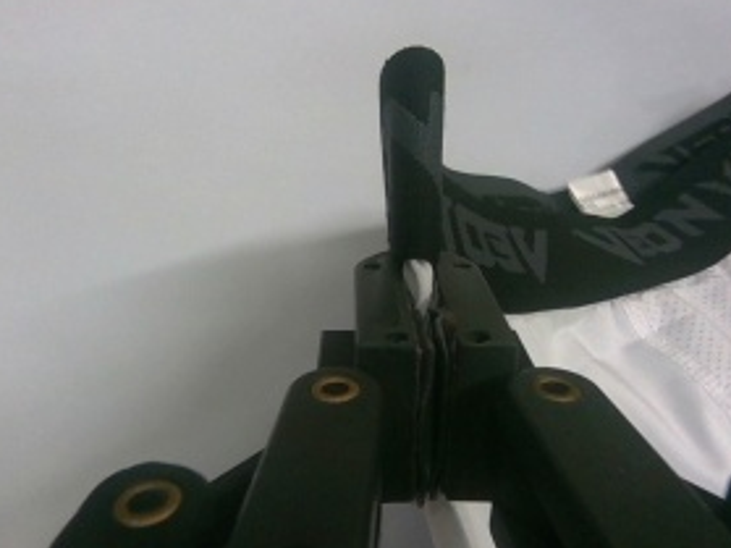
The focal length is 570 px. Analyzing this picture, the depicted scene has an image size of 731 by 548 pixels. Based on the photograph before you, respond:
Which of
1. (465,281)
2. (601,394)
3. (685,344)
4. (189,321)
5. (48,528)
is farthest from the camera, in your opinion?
(685,344)

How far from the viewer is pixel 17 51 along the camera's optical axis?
20.4 centimetres

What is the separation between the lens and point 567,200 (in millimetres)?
225

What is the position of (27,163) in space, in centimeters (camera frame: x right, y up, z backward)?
(-10.7, 3.5, -17.8)

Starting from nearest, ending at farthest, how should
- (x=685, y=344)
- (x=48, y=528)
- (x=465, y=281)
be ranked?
(x=465, y=281) < (x=48, y=528) < (x=685, y=344)

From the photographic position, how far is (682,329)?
201mm

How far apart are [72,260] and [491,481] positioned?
0.135m

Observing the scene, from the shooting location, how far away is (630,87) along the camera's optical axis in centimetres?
28.8

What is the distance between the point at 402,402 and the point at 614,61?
283 millimetres

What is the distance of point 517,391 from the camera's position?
7.3cm

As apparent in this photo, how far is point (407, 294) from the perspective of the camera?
3.91 inches

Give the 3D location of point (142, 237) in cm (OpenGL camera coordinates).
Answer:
(-6.8, 1.1, -17.2)

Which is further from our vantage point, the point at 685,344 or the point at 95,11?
the point at 95,11

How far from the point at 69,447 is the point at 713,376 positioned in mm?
198

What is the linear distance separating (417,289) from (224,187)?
0.362ft

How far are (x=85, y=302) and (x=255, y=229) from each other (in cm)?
5.5

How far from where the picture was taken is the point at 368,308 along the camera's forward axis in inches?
3.63

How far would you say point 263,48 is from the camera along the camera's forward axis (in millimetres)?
238

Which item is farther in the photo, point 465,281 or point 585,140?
point 585,140

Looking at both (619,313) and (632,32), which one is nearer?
(619,313)

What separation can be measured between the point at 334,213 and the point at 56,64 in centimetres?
11.6

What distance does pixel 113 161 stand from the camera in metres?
0.186

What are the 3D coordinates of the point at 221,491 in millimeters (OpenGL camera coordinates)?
(-17, -25, -65)
